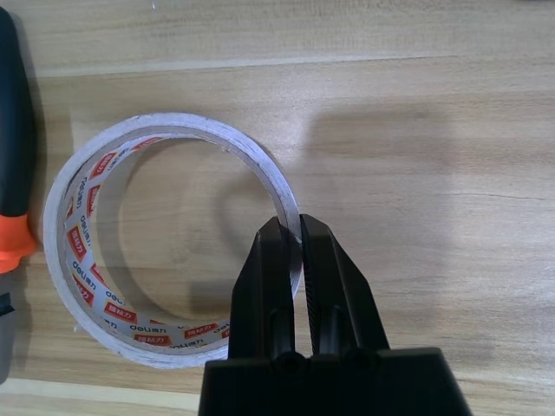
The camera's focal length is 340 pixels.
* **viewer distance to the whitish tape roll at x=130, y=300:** 16.8 cm
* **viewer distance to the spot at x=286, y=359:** 6.5 cm
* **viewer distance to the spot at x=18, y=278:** 17.3 cm
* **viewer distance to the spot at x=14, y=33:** 14.8 cm
